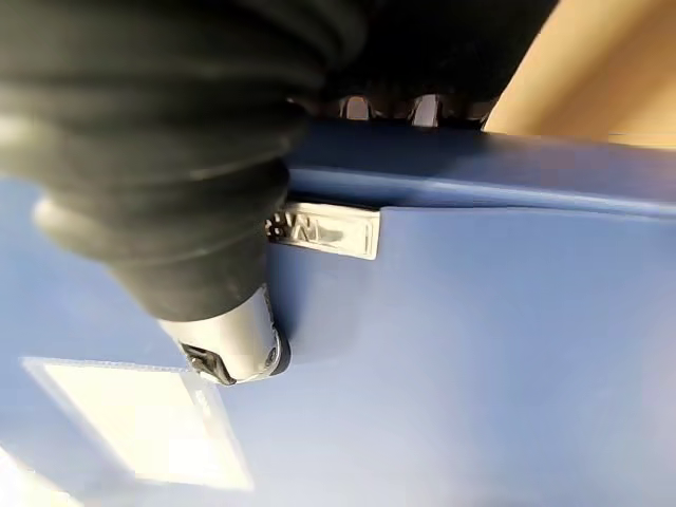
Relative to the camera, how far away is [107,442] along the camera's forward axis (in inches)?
7.50

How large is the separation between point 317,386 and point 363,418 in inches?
0.95

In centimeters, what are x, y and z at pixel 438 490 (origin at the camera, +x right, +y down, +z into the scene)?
(5.4, 10.2, 15.3)

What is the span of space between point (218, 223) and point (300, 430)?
0.115 metres

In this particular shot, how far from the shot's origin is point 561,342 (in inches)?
3.61

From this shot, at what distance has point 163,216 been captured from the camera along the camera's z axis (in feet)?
0.184

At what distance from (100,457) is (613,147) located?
0.297 metres

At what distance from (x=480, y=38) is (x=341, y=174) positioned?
0.043m

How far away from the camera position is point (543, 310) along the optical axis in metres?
0.089

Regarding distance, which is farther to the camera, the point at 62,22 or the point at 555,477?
the point at 555,477

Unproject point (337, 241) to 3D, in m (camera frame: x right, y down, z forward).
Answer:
(0.004, -0.007, 0.085)

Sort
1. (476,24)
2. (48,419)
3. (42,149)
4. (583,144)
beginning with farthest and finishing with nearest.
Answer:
(48,419)
(583,144)
(476,24)
(42,149)

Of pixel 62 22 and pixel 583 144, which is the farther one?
pixel 583 144

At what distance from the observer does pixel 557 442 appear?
11.2cm

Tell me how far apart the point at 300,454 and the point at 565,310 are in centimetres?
13.0

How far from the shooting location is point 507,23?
0.246ft

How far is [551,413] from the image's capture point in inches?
4.15

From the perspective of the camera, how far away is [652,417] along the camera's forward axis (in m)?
0.093

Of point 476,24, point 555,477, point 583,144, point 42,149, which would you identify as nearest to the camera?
point 42,149

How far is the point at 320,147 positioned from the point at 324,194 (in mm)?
15

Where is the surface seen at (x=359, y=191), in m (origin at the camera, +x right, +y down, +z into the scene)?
(0.009, -0.020, 0.083)

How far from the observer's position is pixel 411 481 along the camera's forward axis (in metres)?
0.154

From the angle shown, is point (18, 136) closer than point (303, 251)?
Yes
